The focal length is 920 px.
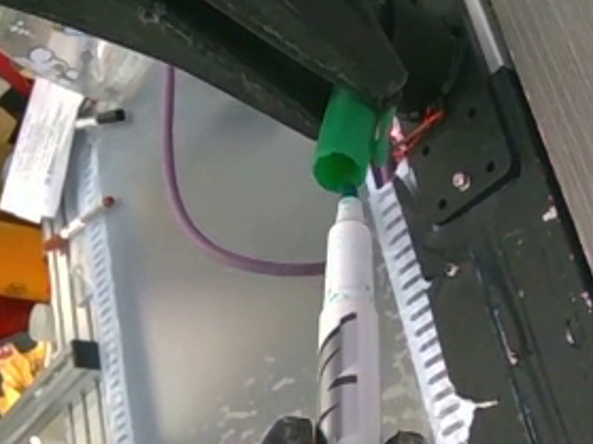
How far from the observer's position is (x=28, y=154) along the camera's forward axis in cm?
105.3

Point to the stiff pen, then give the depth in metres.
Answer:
[343,300], 0.151 metres

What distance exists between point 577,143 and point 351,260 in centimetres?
37.3

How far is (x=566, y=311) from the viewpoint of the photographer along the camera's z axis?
479 millimetres

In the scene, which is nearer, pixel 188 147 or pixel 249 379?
pixel 249 379

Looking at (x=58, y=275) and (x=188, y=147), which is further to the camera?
(x=58, y=275)

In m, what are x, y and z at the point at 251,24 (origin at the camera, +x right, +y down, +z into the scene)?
(-0.008, -0.036, 0.176)

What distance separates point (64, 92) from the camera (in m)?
1.022

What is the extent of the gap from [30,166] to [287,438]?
0.955 meters

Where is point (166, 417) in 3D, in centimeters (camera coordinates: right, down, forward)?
(-10.9, 16.6, 77.6)

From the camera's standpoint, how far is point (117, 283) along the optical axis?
0.891 m

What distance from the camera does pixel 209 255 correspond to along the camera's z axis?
77.2 cm

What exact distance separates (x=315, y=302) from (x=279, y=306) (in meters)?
0.043

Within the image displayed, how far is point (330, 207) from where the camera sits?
0.657m

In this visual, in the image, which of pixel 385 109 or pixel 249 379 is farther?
pixel 249 379

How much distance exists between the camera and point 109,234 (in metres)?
0.923

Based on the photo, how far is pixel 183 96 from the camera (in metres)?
0.853
